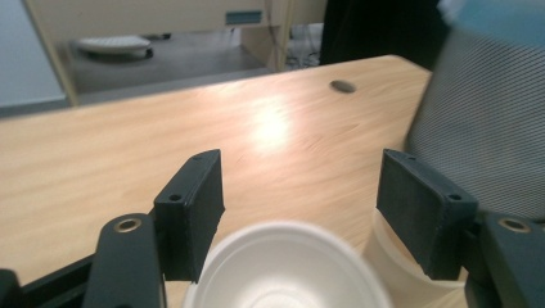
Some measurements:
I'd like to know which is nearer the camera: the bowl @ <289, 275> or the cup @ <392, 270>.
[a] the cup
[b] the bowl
[a]

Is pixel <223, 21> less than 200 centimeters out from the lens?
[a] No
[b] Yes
[b]

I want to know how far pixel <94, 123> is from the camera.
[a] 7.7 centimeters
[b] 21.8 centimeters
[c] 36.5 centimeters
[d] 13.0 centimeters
[c]

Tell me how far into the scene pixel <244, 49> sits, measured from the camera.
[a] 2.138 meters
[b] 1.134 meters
[a]

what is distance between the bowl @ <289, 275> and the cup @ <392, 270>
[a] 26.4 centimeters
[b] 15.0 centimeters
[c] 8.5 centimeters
[c]

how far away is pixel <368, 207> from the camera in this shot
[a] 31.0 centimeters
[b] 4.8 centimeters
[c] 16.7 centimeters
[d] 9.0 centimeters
[a]

